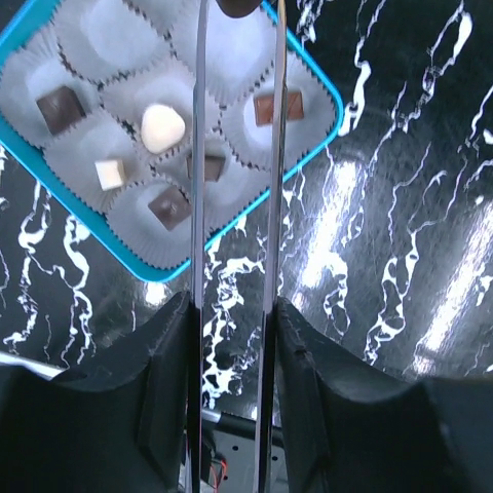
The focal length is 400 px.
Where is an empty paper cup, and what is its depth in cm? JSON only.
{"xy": [237, 58], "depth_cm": 26.6}
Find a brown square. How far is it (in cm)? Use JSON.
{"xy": [295, 105], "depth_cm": 28.3}
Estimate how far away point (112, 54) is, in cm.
26.8
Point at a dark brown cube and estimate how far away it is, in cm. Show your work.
Position in the image: (61, 108)
Edges: (52, 92), (69, 126)
Size in the image = √((69 - 52)² + (126 - 92)²) = 38 px
True size ≈ 2.6 cm
Distance from the camera = focal length × true size / size in the image = 400 × 2.6 / 38 = 27.4 cm
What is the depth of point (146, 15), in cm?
25.9
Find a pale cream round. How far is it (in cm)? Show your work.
Position in the image: (160, 125)
Edges: (163, 105), (163, 151)
Size in the image = 151 - 105 = 46 px
True size ≈ 3.2 cm
Distance from the camera = focal length × true size / size in the image = 400 × 3.2 / 46 = 27.8 cm
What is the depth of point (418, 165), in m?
0.308
